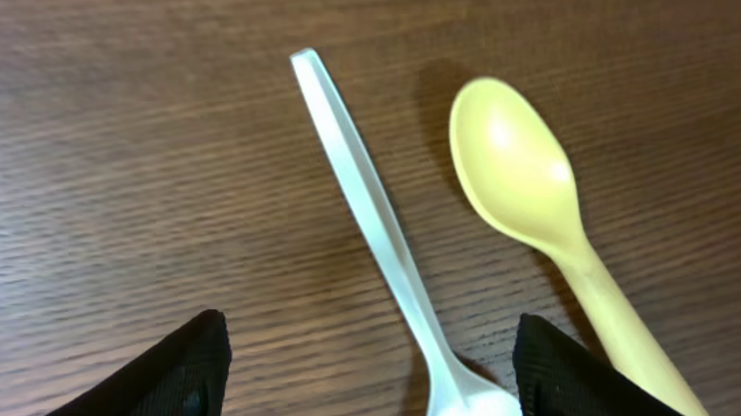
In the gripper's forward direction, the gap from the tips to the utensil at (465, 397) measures 1.8 cm.
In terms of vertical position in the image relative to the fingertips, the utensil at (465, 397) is further down.
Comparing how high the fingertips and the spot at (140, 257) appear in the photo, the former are lower.
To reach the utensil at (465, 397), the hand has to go right.
